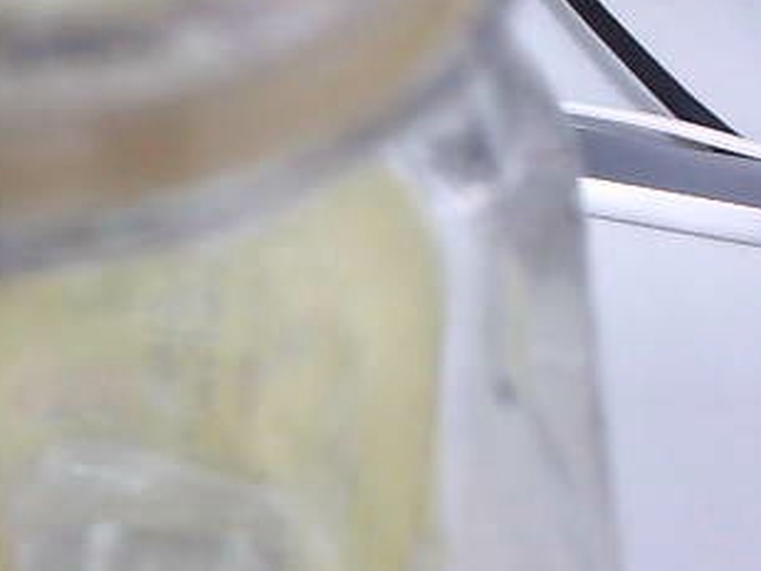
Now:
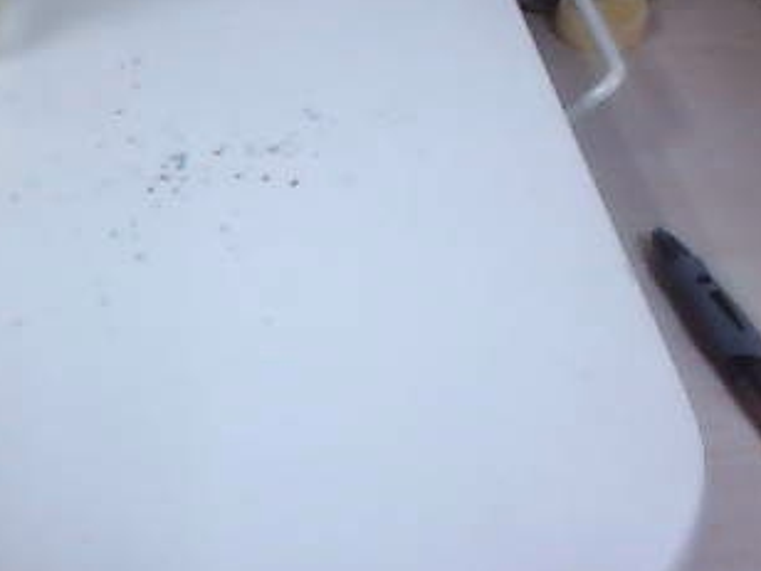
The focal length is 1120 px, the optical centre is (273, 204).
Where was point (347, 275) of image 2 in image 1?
out of view
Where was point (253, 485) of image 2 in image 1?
out of view
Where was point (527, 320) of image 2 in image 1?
out of view
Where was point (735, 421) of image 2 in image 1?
out of view
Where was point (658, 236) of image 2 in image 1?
out of view
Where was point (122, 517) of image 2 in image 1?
out of view
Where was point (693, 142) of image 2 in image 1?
out of view
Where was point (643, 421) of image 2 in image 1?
out of view
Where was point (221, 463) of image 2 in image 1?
out of view
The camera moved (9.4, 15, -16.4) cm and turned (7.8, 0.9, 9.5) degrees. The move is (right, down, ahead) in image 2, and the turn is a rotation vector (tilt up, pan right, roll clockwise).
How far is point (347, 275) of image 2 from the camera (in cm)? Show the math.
Match in image 1: out of view, so can't triangulate
Depth by eye ~ 23.4 cm
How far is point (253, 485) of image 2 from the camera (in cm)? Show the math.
Match in image 1: out of view, so can't triangulate
Depth by eye ~ 19.5 cm
